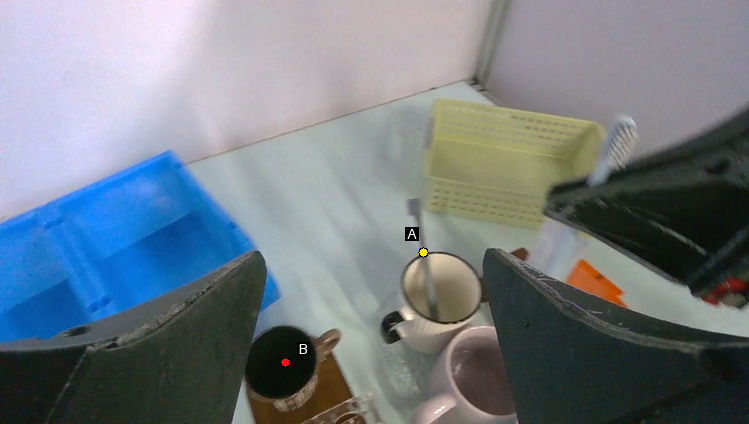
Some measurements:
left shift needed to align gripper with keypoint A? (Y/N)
N
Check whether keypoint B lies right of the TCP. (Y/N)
N
